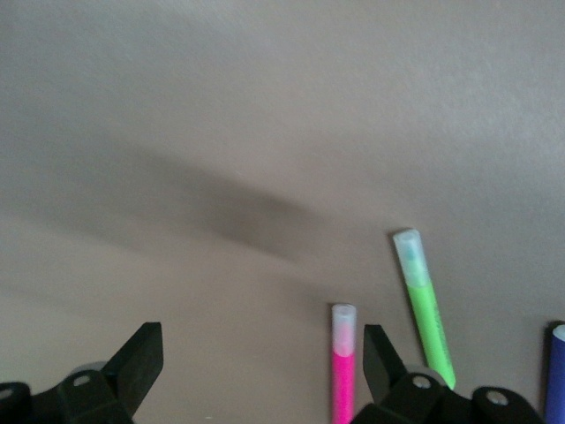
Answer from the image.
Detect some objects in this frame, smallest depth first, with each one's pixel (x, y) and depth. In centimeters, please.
- green marker: [408, 243], 21.0 cm
- pink marker: [343, 316], 23.8 cm

